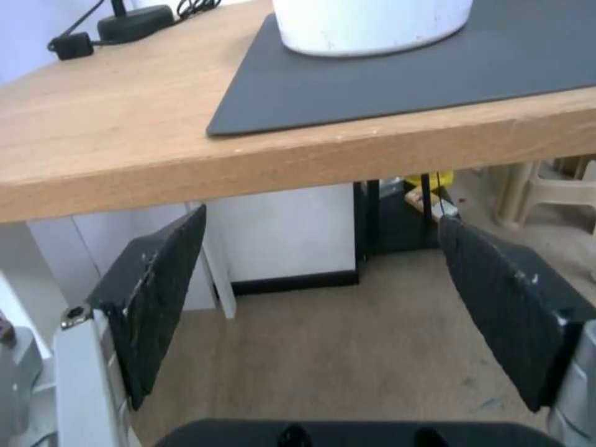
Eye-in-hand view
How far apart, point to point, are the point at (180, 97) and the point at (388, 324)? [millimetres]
around 893 millimetres
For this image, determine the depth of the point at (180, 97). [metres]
around 0.278 metres
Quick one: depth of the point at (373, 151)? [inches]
around 7.4 inches
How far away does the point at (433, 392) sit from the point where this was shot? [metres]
around 0.830 metres
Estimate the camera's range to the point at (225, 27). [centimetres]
around 49.4 centimetres
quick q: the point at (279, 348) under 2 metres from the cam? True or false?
true
